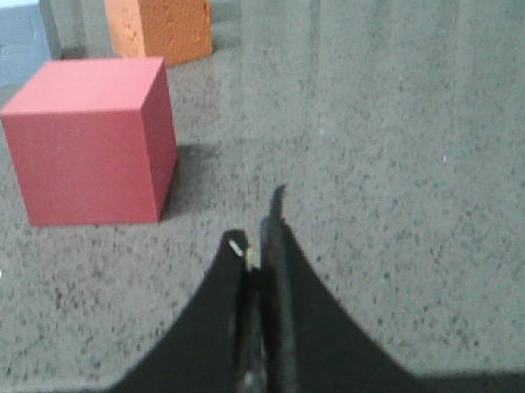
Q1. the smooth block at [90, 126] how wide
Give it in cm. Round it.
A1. about 8 centimetres

